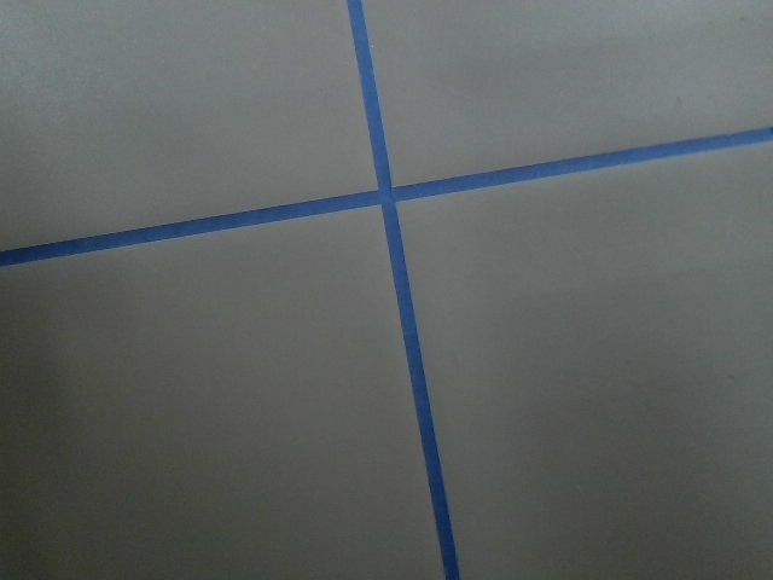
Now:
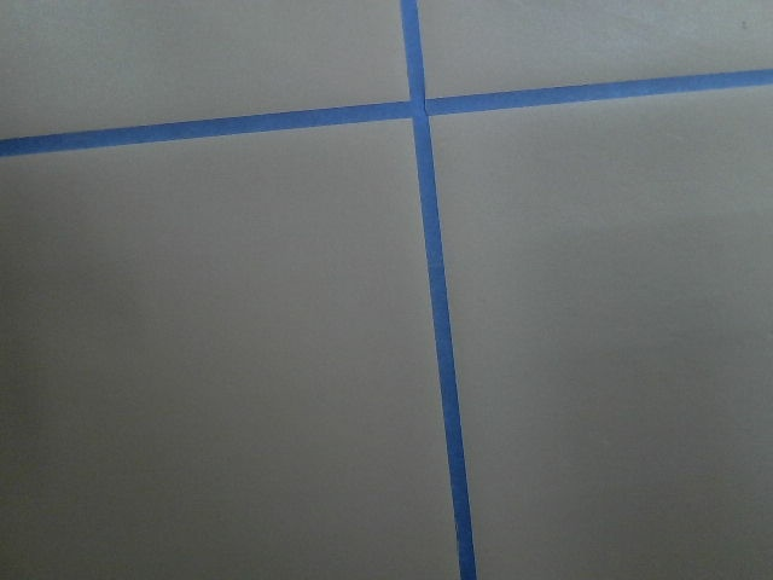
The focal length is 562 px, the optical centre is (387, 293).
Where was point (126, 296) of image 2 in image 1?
[139, 375]
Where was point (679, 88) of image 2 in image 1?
[621, 161]
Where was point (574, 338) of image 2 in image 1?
[540, 393]
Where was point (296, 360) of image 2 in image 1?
[290, 425]
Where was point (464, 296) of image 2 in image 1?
[437, 359]
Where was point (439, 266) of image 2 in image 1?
[412, 334]
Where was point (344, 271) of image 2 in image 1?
[328, 343]
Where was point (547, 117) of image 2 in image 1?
[502, 196]
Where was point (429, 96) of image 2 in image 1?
[395, 184]
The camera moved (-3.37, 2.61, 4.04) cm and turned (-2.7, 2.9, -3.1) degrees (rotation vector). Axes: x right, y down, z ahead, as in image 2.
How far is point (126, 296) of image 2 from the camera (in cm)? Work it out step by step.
Match in image 1: (139, 375)
Lens distortion: small
Without the rotation = (139, 375) rotated by (2.7, -2.9, 3.1) degrees = (102, 335)
Parallax in y = 335 - 296 = 39 px
Pixels from centre = 335 - 293 = 42 px
Depth = (focal length * move down - pixels from centre * move ahead) / parallax = (562 * 2.61 - 42 * 4.04) / 39 = (1466.82 - 169.68) / 39 = 1297.14 / 39 = 33.3 cm
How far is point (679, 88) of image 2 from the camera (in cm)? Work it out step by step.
Match in image 1: (621, 161)
Lens distortion: small
Without the rotation = (621, 161) rotated by (2.7, -2.9, 3.1) degrees = (598, 148)
Parallax in x = 598 - 679 = -81 px
Pixels from centre = 598 - 387 = 211 px
Depth = (focal length * move right - pixels from centre * move ahead) / parallax = (562 * (-3.37) - 211 * 4.04) / (-81) = (-1893.94 - 852.44) / (-81) = -2746.38 / (-81) = 33.9 cm
